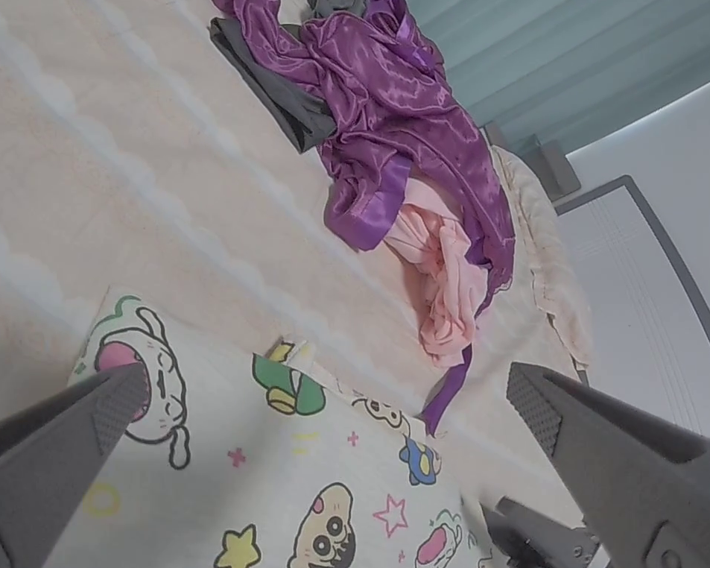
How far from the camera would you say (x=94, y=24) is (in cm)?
16.2

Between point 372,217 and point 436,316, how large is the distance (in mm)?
123

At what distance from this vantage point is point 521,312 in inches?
28.53

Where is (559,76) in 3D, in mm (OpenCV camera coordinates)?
(880, -814, 1357)

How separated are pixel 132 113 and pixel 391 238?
0.252 metres

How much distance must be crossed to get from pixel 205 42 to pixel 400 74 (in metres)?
0.199

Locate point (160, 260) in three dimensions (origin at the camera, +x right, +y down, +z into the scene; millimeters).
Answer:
(-95, -8, 177)

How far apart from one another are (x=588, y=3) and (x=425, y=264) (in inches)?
57.25

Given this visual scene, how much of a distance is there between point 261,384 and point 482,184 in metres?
0.307

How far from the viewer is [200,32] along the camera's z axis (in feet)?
0.787

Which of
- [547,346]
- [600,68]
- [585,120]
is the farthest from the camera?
[585,120]

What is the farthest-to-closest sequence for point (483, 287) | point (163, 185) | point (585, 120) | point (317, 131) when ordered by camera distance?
1. point (585, 120)
2. point (483, 287)
3. point (317, 131)
4. point (163, 185)

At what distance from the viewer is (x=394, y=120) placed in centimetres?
37.3

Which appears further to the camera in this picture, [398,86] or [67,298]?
[398,86]

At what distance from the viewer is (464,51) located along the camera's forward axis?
4.298 feet

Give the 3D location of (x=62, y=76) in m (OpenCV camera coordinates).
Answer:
(-0.149, -0.097, 0.144)

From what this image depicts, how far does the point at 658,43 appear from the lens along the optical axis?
115.0 centimetres

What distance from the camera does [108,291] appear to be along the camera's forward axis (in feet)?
0.493

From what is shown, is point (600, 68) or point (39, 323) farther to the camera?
point (600, 68)

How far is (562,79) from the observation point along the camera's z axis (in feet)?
4.490

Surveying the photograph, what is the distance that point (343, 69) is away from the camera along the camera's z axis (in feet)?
1.033

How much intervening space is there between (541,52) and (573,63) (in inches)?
6.11

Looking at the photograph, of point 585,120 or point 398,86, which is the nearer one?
point 398,86
